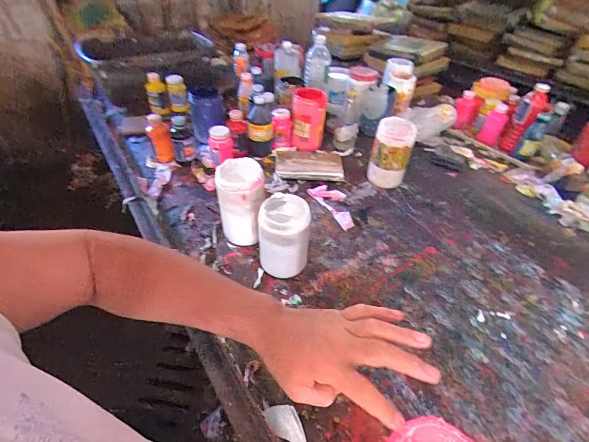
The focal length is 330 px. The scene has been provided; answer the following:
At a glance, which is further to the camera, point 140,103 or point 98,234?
point 140,103

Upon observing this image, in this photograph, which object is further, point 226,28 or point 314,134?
point 226,28

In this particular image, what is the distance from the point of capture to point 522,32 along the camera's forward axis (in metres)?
1.364

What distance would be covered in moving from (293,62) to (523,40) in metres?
0.979

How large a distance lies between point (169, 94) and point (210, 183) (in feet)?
1.492

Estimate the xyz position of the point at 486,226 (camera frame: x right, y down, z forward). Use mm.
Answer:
(461, 12, 796)

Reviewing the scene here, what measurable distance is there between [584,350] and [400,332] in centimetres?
46.4

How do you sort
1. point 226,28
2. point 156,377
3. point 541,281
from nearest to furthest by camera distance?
1. point 156,377
2. point 541,281
3. point 226,28

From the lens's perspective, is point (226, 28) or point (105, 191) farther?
point (105, 191)

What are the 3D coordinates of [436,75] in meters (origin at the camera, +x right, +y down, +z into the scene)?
(0.557, -0.571, 1.297)

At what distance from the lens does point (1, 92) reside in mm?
2150

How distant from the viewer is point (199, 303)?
379mm

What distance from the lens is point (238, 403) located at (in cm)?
49.2

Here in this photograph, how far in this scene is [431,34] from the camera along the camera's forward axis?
1870 millimetres

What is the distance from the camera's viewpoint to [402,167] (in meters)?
0.849

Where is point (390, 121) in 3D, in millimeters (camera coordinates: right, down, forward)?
(234, -242, 806)

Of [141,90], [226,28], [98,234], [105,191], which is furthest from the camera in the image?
[105,191]

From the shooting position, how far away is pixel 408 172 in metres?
0.944

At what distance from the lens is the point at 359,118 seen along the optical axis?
41.73 inches

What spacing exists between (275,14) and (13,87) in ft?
5.940

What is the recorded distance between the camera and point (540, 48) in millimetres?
1330

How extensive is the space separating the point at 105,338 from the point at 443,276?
24.36 inches

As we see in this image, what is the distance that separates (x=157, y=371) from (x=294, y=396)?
245 mm
